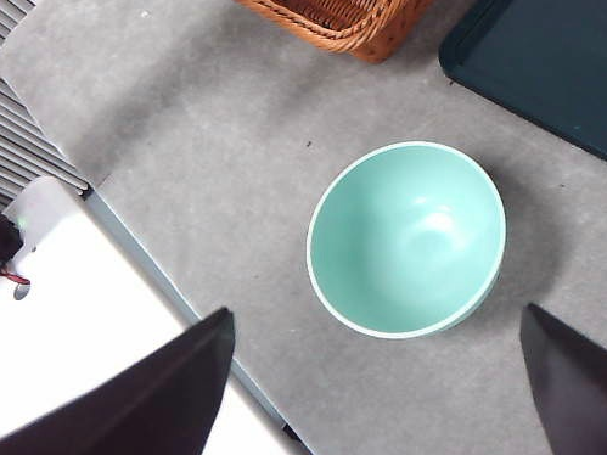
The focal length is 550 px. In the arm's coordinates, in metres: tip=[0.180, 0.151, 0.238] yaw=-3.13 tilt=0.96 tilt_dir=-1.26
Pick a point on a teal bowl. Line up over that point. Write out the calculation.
Teal bowl: pixel (408, 237)
Where the gripper would land: (531, 436)
Offset right in the picture ≈ -0.065 m
Offset up in the picture ≈ 0.123 m
Picture right, in the arm's axes = (cos(yaw), sin(yaw)) = (cos(-3.13), sin(-3.13)) = (-1.000, -0.012)
Picture up, in the arm's axes = (-sin(yaw), cos(yaw)) = (0.012, -1.000)
Move = offset right · picture right + offset up · picture up = -0.065 · (-1.000, -0.012) + 0.123 · (0.012, -1.000) = (0.066, -0.122) m
Target = tip + move = (0.180, 0.151) + (0.066, -0.122) = (0.246, 0.029) m
Distance to move = √(0.066² + (-0.122)²) = 0.139 m
Lined up to begin with (within 0.02 m)? 0.139 ≥ 0.02, so no
